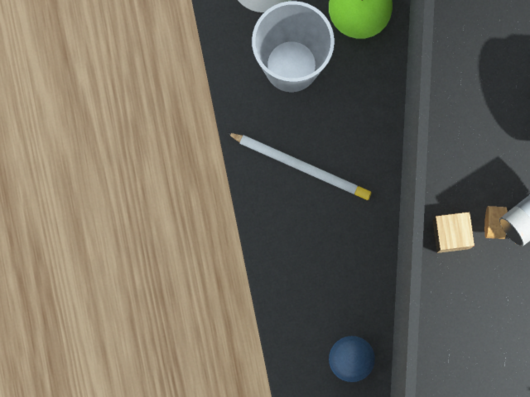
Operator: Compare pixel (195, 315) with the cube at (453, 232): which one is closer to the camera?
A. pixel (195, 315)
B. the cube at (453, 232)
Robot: B.
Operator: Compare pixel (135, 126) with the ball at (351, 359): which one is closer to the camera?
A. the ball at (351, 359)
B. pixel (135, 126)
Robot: A.
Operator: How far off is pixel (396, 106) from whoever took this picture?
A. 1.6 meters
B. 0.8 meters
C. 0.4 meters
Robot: A.
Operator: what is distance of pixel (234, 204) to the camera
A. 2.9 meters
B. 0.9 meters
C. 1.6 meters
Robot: C.
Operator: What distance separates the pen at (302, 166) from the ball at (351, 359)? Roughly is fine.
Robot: 0.2 meters.
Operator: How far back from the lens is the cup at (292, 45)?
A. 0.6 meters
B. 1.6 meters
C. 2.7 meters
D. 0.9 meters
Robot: B.
